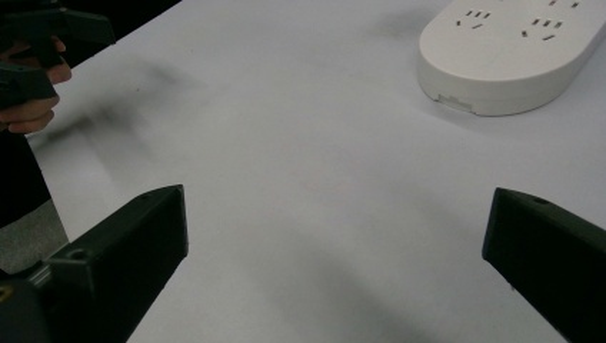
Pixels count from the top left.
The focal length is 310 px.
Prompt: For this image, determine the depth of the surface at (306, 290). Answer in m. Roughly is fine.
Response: The z-distance from the camera to the surface at (306, 290) is 0.17 m.

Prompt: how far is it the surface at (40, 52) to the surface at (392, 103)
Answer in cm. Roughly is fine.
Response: A string stretched from the surface at (40, 52) to the surface at (392, 103) would measure 32 cm.

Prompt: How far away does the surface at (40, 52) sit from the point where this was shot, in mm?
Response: The depth of the surface at (40, 52) is 288 mm.

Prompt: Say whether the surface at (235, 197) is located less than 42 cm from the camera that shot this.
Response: Yes.

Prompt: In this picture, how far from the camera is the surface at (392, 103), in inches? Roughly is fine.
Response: The camera is separated from the surface at (392, 103) by 9 in.

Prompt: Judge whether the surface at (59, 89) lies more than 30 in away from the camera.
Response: No.

